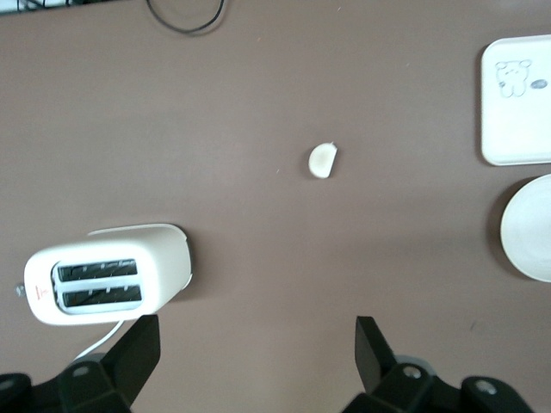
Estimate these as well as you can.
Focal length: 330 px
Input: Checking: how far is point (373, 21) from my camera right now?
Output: 60.2 cm.
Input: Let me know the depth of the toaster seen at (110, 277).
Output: 54.2 cm.
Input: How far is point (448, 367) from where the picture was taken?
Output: 65.3 cm.
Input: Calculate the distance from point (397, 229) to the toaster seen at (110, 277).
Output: 51.4 cm.
